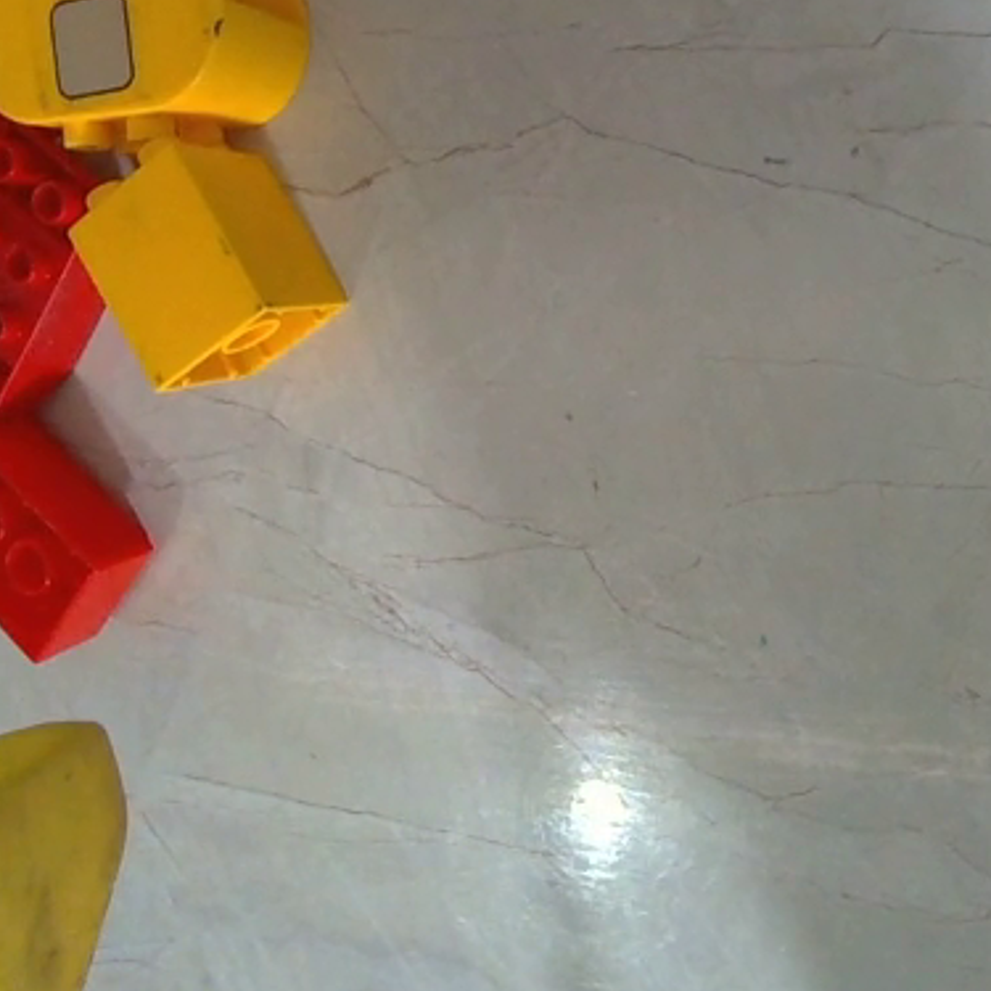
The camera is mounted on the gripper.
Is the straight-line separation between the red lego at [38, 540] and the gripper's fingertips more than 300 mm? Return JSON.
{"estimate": false}
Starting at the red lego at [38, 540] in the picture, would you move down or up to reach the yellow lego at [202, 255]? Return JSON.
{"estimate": "up"}
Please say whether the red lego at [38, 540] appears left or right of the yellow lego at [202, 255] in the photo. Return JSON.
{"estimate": "left"}
